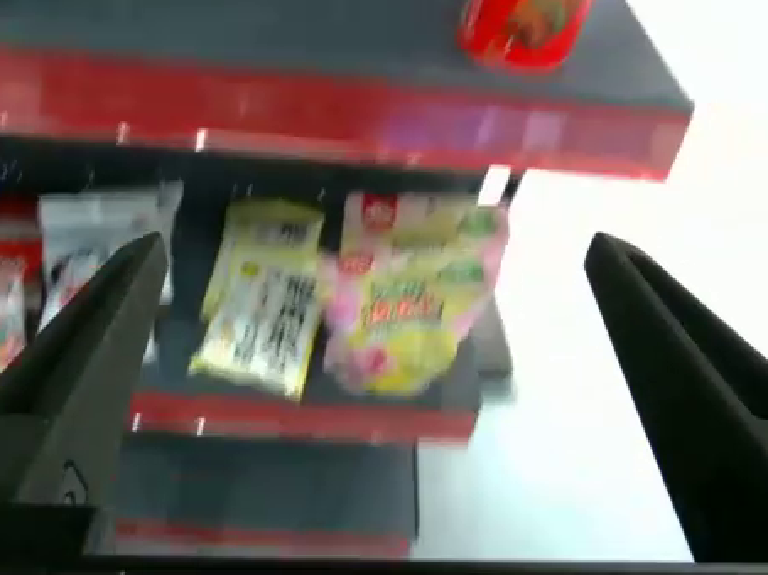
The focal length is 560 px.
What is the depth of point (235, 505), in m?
0.939
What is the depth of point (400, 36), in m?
0.317
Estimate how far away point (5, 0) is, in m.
0.310
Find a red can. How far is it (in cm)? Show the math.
Pixel: (529, 2)
Opposite edges: (463, 18), (584, 18)
Apparent span = 584 - 463 = 121 px
Actual span ≈ 6.1 cm
Depth = focal length × actual span / apparent span = 560 × 6.1 / 121 = 28.2 cm
